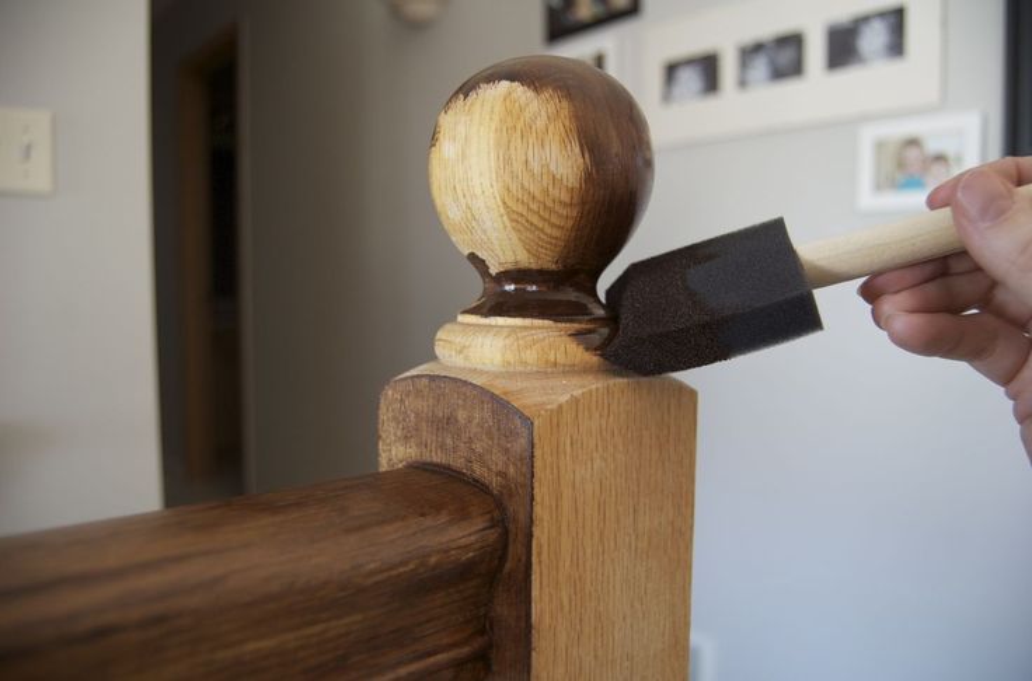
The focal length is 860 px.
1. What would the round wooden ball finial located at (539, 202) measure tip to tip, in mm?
110
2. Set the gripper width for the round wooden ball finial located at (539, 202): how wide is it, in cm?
7.4
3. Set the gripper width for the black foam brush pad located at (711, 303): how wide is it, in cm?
4.4
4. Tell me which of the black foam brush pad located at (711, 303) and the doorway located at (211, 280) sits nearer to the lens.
black foam brush pad
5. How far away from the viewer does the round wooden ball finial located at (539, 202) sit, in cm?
29.8
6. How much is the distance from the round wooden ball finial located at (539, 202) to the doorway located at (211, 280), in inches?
107.5
